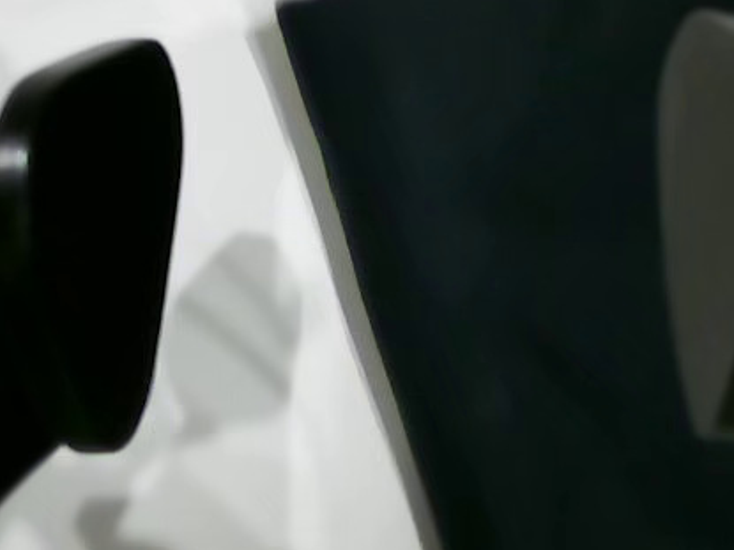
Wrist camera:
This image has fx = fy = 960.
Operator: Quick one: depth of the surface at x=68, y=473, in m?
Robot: The surface at x=68, y=473 sits about 0.226m away.
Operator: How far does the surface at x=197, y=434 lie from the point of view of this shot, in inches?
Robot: The camera is 9.2in from the surface at x=197, y=434.
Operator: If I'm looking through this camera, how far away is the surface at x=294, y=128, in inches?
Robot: About 9.4in.
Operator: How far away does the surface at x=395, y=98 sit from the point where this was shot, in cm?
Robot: It's roughly 23.6cm from the lens.
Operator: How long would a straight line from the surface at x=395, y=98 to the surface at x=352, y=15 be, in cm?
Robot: approx 2.3cm
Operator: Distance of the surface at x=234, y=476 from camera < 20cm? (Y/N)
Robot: N
